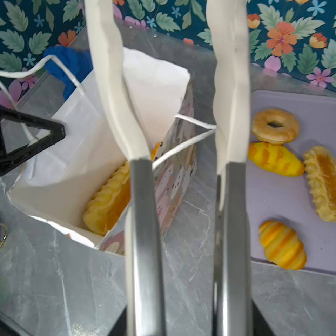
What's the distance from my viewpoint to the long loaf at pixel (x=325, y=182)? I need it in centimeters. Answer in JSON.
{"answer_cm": 42.4}

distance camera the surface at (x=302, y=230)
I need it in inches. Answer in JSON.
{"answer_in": 17.3}

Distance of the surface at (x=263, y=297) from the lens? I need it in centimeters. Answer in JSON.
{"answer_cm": 41.1}

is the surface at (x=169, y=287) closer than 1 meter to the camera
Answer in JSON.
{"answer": true}

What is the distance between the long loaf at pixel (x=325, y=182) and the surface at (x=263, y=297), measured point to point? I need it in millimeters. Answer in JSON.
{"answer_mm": 231}

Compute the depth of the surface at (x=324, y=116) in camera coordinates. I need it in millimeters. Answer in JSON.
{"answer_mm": 514}

